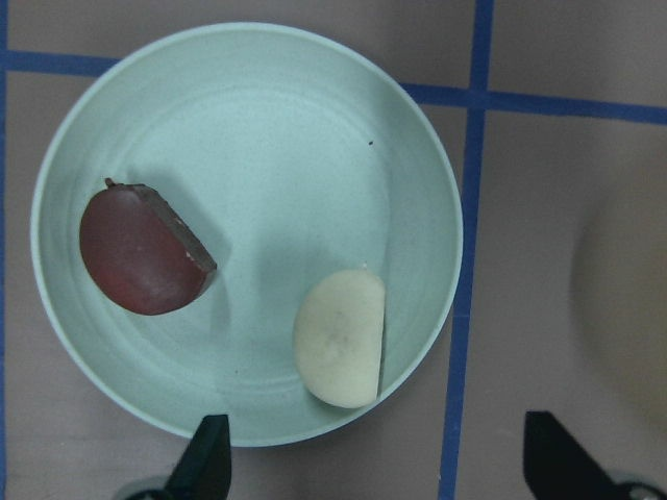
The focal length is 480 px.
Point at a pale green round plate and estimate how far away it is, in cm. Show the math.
Position in the image: (261, 94)
Edge pixels: (30, 234), (462, 234)
Span in pixels = 462 − 30 = 432 px
Actual span ≈ 19.8 cm
Depth = focal length × actual span / span in pixels = 480 × 19.8 / 432 = 22.0 cm
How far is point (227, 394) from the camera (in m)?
0.25
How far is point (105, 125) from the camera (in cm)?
22.4
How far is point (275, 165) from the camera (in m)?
0.25
